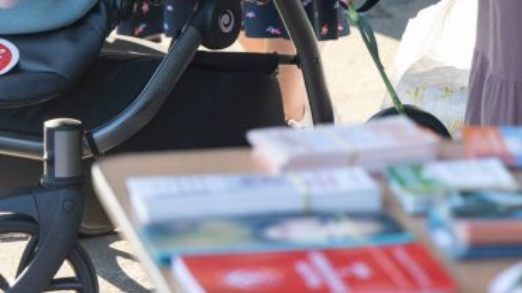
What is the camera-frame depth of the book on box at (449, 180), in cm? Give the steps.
Opposite edges: (392, 194), (505, 165)
Real span across the view ≈ 10.7 cm
Span in the image = √((505 - 392)² + (194 - 165)²) = 117 px
Focal length ≈ 4190 px
Distance = focal length × real span / span in the image = 4190 × 10.7 / 117 = 383.2 cm
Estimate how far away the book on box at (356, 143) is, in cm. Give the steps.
Opposite edges: (253, 156), (439, 139)
Real span across the view ≈ 17.4 cm
Span in the image = √((439 - 253)² + (156 - 139)²) = 187 px
Distance = focal length × real span / span in the image = 4190 × 17.4 / 187 = 389.9 cm
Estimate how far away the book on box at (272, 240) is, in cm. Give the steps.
Opposite edges: (144, 245), (397, 221)
Real span across the view ≈ 23.2 cm
Span in the image = √((397 - 144)² + (245 - 221)²) = 254 px
Distance = focal length × real span / span in the image = 4190 × 23.2 / 254 = 382.7 cm
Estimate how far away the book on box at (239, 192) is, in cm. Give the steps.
Opposite edges: (130, 201), (380, 188)
Real span across the view ≈ 23.0 cm
Span in the image = √((380 - 130)² + (201 - 188)²) = 250 px
Distance = focal length × real span / span in the image = 4190 × 23.0 / 250 = 385.5 cm
